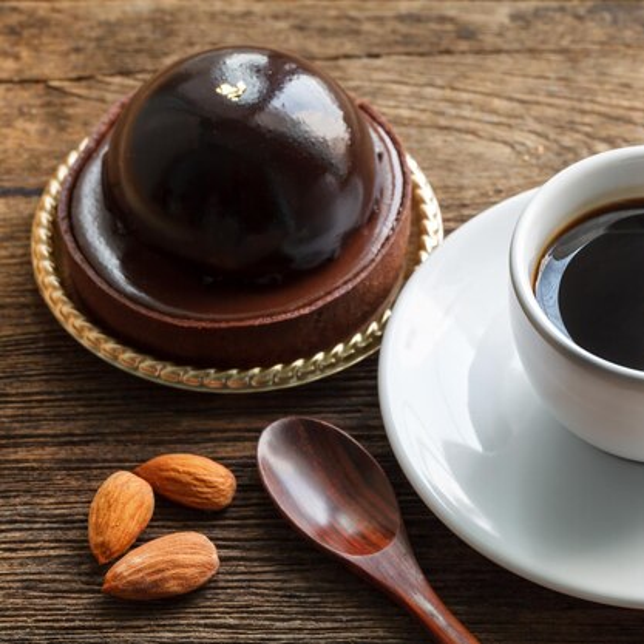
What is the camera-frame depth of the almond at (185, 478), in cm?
52.6
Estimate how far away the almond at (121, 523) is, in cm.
52.1
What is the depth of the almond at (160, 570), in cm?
51.1
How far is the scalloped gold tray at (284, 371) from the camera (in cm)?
54.5
